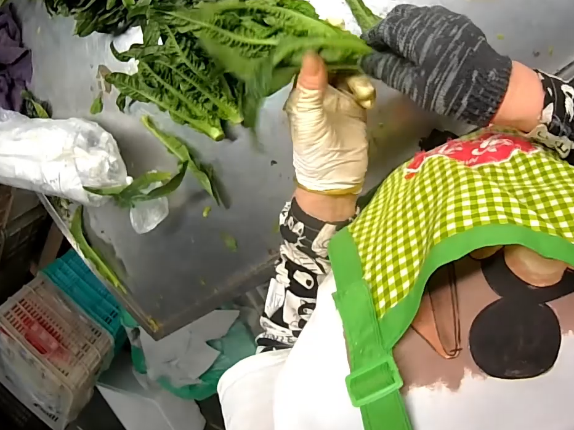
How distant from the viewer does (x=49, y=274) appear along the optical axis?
1.245 metres

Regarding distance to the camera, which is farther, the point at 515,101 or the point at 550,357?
the point at 515,101

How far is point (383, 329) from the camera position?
204 mm

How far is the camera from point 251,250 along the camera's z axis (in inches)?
22.15

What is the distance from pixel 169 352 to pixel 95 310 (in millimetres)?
387

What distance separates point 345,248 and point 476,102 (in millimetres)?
152

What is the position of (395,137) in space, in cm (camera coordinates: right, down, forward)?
(15.4, -10.9, 51.2)

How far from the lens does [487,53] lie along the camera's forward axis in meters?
0.246

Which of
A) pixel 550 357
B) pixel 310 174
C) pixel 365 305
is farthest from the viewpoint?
pixel 310 174

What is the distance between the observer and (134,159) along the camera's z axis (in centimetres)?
54.8

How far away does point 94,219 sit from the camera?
24.04 inches

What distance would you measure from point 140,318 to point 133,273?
0.102 metres

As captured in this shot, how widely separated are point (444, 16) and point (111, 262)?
0.636m

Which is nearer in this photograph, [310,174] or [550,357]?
[550,357]

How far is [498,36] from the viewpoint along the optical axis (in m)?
0.373

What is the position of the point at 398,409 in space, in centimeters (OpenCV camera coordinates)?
(5.4, 10.2, 17.0)

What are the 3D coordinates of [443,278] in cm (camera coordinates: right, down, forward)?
(9.4, 4.0, 21.4)

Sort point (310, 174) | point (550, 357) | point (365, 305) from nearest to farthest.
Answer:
1. point (550, 357)
2. point (365, 305)
3. point (310, 174)

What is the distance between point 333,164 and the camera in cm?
30.6

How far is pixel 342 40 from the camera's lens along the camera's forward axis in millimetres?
280

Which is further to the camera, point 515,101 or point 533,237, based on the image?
point 515,101

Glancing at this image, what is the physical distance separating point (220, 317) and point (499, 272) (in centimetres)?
103.9

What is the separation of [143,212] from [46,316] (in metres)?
1.058
